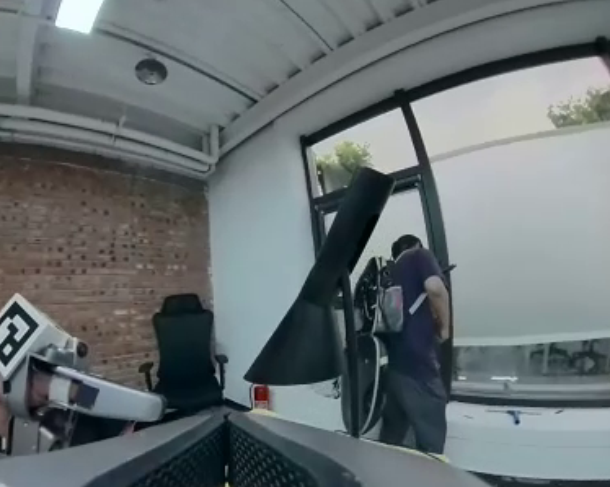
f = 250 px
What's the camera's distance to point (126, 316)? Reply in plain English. Maybe 1.63 meters.
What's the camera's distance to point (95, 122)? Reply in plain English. Maybe 1.40 meters.
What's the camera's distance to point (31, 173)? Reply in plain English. Maybe 1.19 meters.
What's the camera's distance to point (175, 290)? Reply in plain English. Maybe 2.08 meters.
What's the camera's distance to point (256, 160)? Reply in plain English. Maybe 2.28 meters.
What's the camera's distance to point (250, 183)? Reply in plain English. Maybe 2.30 meters.
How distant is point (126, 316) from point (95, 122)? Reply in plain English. Best guess: 1.63 meters.
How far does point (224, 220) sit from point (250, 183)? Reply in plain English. About 0.47 meters, straight-line.
